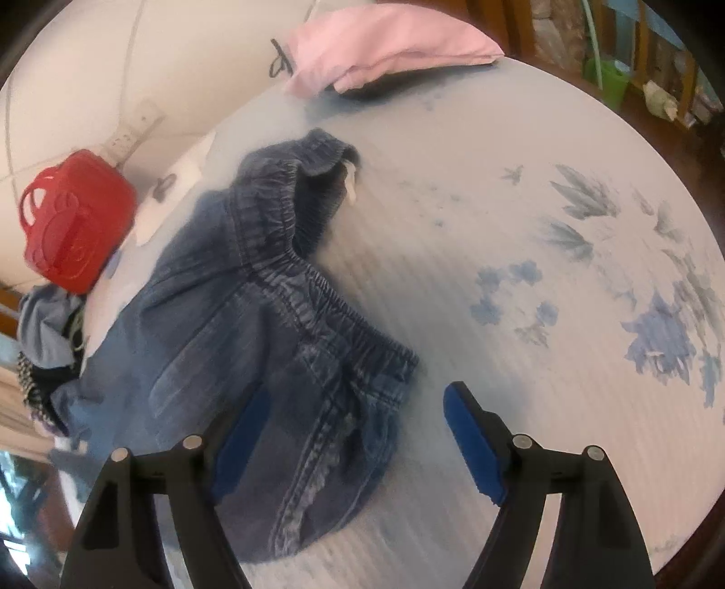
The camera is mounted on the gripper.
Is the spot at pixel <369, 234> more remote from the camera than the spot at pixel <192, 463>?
yes

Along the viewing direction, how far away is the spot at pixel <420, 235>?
~18.8cm

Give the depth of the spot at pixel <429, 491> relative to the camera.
~12.9cm

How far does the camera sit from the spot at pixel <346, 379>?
~15.8cm

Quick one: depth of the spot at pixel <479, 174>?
~18.9cm

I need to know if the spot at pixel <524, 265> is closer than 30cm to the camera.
yes

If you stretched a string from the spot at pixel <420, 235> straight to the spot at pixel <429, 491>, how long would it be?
~16.6cm

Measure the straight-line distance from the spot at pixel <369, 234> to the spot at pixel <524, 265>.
~11.4cm

